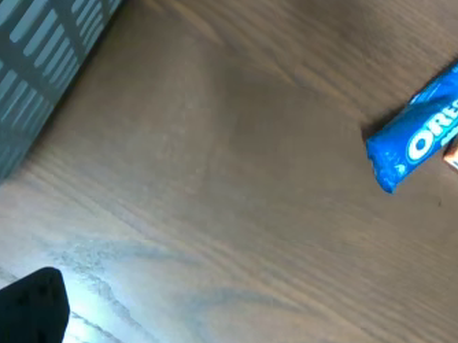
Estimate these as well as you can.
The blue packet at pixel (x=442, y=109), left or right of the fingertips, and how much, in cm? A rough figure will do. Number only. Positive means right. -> 15
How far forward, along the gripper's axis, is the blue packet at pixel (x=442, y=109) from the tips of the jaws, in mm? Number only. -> 311
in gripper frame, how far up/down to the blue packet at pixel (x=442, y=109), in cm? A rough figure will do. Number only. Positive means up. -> -9
